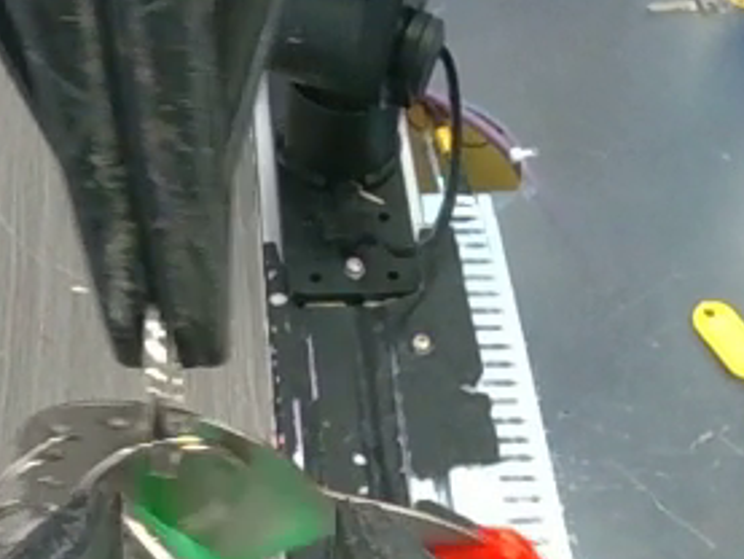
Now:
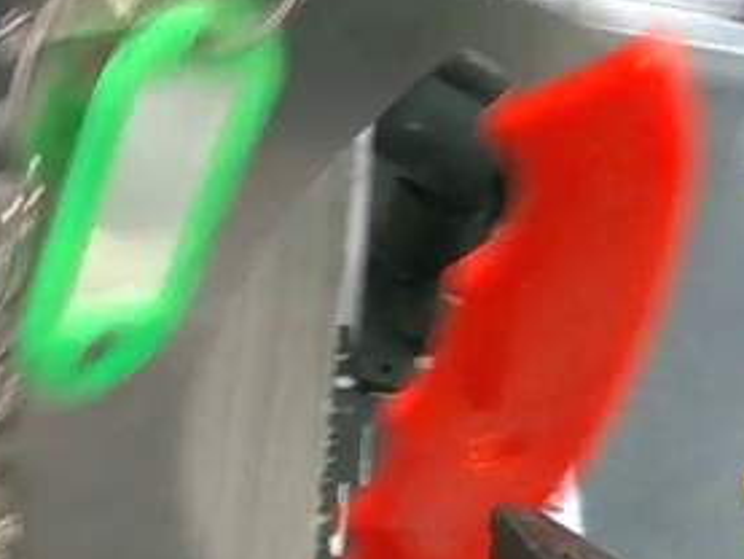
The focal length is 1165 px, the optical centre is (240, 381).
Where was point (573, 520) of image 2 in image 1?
[526, 396]
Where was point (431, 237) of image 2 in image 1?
[338, 138]
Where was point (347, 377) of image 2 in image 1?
[281, 293]
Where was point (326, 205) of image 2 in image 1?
[230, 124]
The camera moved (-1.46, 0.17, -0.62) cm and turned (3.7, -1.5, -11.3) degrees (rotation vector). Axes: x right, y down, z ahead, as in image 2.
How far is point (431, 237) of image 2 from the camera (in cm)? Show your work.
Same point in image 1: (338, 138)
Lens distortion: small
Corrected for the turn = (338, 138) rotated by (-3.7, 1.5, 11.3) degrees = (405, 241)
Parallax in x = 405 - 431 = -26 px
Pixels from centre = 405 - 240 = 165 px
Depth = (focal length · move right - pixels from centre · move ahead) / parallax = (1165 · (-1.46) - 165 · (-0.62)) / (-26) = (-1700.9 - (-102.3)) / (-26) = -1598.6 / (-26) = 61.5 cm
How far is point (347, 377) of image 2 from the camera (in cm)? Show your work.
Same point in image 1: (281, 293)
Lens distortion: small
Corrected for the turn = (281, 293) rotated by (-3.7, 1.5, 11.3) degrees = (320, 381)
Parallax in x = 320 - 347 = -27 px
Pixels from centre = 320 - 240 = 80 px
Depth = (focal length · move right - pixels from centre · move ahead) / parallax = (1165 · (-1.46) - 80 · (-0.62)) / (-27) = (-1700.9 - (-49.6)) / (-27) = -1651.3 / (-27) = 61.2 cm
